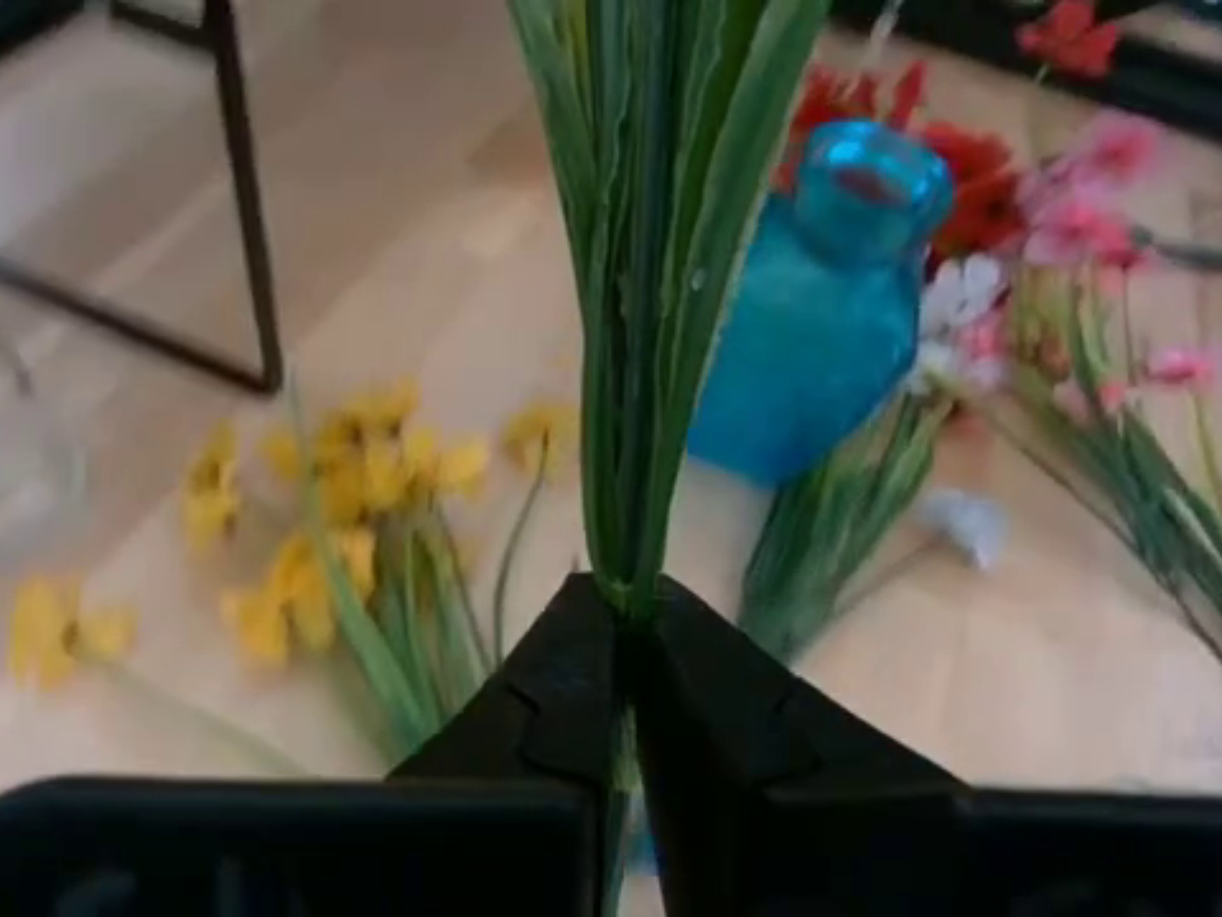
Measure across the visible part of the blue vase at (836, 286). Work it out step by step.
Real span ≈ 13.4 cm
Edges: (769, 485), (890, 131)
Span in pixels = √((890 - 769)² + (485 - 131)²) = 374 px
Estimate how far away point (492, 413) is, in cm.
33.4
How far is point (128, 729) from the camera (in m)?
0.248
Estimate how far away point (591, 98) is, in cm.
8.7
